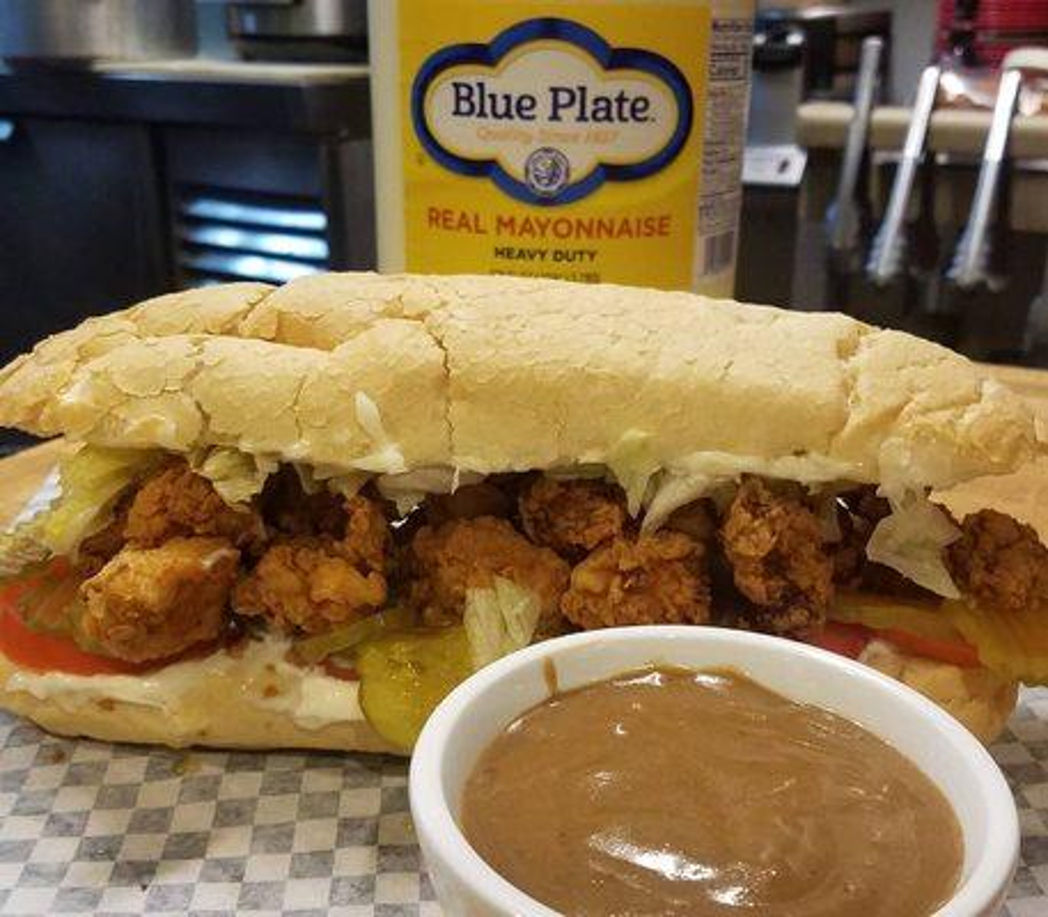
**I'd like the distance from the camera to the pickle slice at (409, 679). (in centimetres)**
about 50.5 centimetres

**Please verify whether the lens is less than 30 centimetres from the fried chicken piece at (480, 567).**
no

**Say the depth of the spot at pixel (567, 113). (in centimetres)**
about 60.0 centimetres

